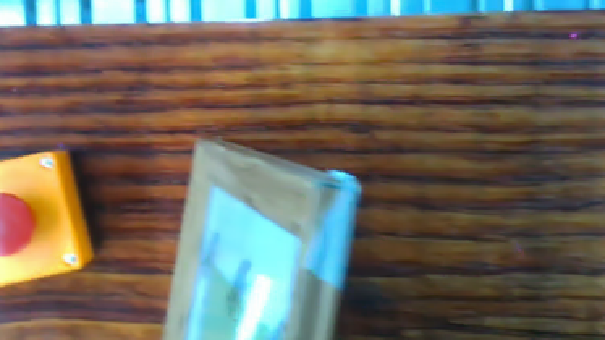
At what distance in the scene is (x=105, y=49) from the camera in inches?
20.01

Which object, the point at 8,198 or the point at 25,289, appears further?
the point at 25,289

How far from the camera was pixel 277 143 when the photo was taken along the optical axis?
0.521 m

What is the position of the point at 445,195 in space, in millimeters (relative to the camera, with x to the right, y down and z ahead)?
(101, 18, 528)

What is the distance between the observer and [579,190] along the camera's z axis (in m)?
0.532

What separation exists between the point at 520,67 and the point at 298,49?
155mm

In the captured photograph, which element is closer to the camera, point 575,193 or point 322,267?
point 322,267

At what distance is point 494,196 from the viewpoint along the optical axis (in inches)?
20.85

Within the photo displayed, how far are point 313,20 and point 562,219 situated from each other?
0.224m

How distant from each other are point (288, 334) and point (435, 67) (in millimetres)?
294

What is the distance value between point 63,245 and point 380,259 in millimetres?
221

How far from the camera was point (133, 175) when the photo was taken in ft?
1.687

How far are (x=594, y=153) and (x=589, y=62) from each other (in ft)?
0.207

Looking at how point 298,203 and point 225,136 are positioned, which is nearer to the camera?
point 298,203

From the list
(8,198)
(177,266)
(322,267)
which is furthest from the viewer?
(177,266)

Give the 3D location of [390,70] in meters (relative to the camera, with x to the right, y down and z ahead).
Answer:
(0.062, -0.070, 0.521)

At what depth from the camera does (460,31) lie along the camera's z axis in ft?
1.715

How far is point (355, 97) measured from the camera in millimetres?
521

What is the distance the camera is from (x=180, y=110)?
51.4cm

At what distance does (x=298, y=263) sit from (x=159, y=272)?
0.864ft

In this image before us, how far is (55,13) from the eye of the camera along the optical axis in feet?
1.658

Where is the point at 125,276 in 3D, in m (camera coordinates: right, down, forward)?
(-0.128, 0.077, 0.518)

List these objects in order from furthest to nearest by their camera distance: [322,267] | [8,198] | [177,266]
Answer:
[177,266]
[8,198]
[322,267]
